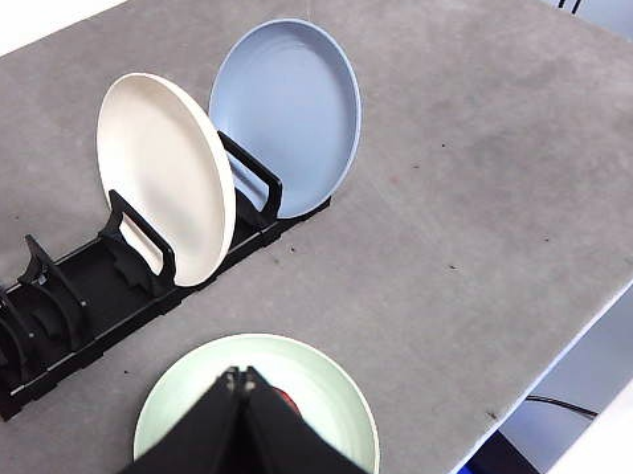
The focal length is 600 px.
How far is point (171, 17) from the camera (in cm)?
90.5
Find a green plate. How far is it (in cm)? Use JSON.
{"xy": [329, 397], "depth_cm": 53.4}
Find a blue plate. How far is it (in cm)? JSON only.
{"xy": [285, 98], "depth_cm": 63.1}
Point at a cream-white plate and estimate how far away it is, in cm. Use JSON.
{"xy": [160, 152], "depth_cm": 57.6}
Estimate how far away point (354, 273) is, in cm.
62.5
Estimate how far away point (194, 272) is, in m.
0.57
